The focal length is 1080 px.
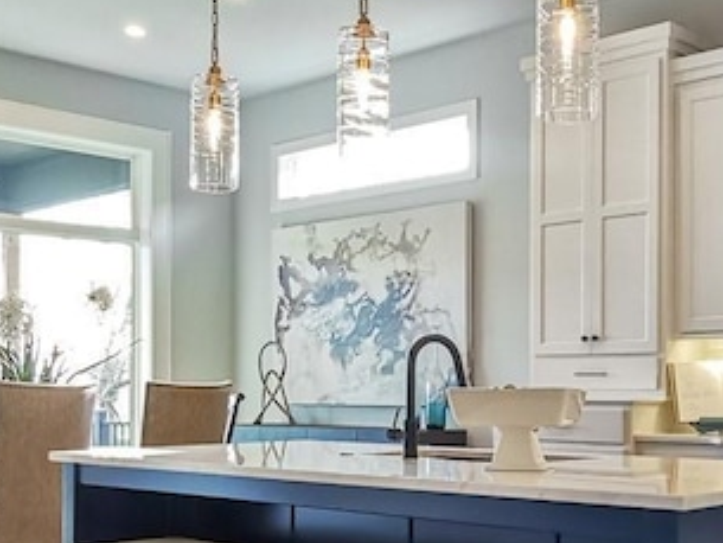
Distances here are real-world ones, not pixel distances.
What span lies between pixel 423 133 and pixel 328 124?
0.90 meters

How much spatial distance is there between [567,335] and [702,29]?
1.63 meters

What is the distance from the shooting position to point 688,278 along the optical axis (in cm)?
486

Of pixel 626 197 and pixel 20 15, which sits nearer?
pixel 626 197

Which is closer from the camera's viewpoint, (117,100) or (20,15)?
(20,15)

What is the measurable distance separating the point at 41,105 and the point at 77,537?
13.3ft

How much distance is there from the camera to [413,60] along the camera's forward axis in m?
6.71

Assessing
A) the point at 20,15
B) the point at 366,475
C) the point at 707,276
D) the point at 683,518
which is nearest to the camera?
the point at 683,518

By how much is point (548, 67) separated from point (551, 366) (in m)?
2.43

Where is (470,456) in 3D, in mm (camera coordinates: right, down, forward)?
(348, 591, 3406)

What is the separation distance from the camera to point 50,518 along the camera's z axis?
15.0 feet

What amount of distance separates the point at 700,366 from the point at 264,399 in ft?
11.2

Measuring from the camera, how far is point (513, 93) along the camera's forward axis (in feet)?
20.0

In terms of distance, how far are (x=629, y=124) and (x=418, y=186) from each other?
177cm

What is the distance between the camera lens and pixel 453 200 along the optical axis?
635 centimetres

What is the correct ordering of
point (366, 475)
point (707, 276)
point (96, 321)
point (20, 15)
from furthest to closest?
point (96, 321)
point (20, 15)
point (707, 276)
point (366, 475)

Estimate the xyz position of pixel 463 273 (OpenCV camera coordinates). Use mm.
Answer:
(586, 15, 6186)

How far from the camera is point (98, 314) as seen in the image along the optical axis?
7.37 metres

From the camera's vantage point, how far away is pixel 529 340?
5692 millimetres

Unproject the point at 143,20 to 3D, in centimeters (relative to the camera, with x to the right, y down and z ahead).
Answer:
(-118, -136, 629)

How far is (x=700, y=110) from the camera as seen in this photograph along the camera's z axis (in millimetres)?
4908

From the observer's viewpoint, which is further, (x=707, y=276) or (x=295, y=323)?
(x=295, y=323)

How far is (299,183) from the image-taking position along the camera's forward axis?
7.43 meters
